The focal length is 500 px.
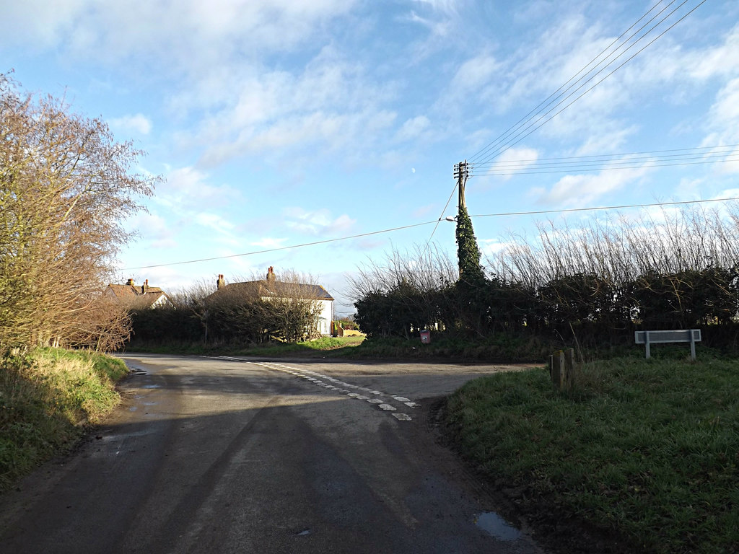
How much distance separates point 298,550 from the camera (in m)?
3.96

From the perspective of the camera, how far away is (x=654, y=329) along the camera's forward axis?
16266 millimetres

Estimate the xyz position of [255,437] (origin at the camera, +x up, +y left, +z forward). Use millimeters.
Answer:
(-2419, 1713, 7555)

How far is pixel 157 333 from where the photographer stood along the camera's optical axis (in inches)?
1654

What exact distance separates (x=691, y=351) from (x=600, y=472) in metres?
10.4

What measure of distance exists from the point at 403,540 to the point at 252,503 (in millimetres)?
1633

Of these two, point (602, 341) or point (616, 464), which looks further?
point (602, 341)

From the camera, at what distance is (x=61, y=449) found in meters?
7.09

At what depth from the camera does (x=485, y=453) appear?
20.2 feet

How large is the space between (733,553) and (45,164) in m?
12.8

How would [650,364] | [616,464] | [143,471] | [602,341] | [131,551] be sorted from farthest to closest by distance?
[602,341] > [650,364] > [143,471] > [616,464] > [131,551]

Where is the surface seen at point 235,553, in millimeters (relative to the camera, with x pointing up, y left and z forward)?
(-2151, 1040, 3896)

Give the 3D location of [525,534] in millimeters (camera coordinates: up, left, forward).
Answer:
(-2195, -1333, 4277)

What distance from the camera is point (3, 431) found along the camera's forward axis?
655 cm

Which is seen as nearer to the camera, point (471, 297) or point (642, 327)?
point (642, 327)

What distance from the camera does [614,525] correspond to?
3.95m

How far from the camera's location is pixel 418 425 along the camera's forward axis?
8.16 meters

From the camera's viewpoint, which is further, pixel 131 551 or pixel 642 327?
pixel 642 327

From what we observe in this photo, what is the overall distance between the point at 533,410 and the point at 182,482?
4.76m

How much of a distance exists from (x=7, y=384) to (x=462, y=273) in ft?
61.1

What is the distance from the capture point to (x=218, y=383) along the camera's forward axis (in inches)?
568

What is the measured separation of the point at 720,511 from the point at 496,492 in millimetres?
1997

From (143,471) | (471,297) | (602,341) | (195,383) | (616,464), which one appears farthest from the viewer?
(471,297)
